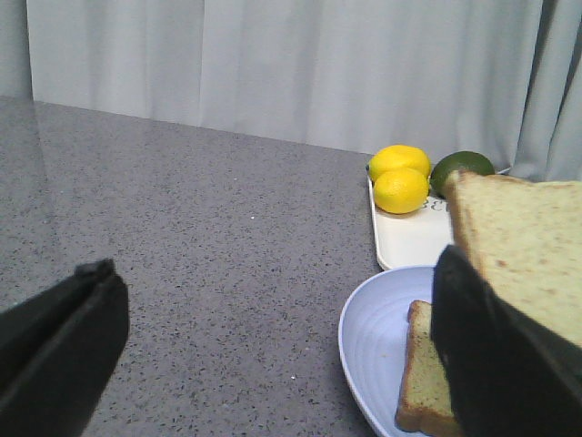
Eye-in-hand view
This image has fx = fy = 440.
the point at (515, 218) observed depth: 8.4 inches.
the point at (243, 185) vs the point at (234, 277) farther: The point at (243, 185).
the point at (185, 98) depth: 29.0 inches.
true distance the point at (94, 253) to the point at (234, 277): 5.2 inches.
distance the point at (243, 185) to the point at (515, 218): 16.0 inches.
